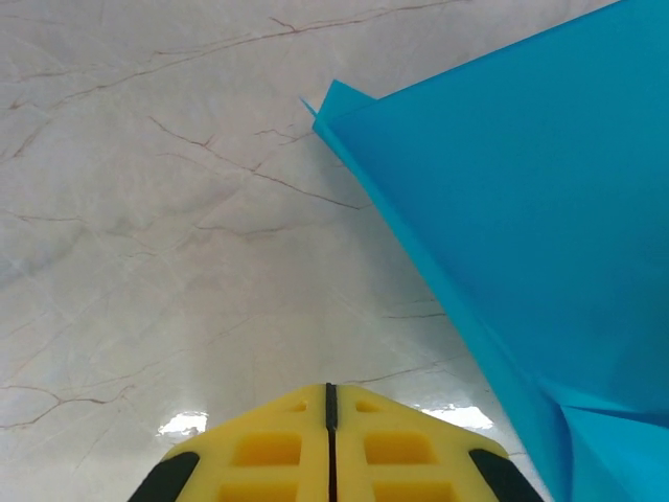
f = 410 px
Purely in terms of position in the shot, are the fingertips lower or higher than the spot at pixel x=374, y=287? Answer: Lower.
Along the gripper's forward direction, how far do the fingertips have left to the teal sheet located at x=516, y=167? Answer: 4.9 cm.
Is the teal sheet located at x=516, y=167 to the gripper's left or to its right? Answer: Right.
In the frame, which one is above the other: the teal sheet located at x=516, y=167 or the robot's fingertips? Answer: The teal sheet located at x=516, y=167.
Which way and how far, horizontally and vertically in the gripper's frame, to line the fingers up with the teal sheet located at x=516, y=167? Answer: 5.4 cm to the right; 4.2 cm up.
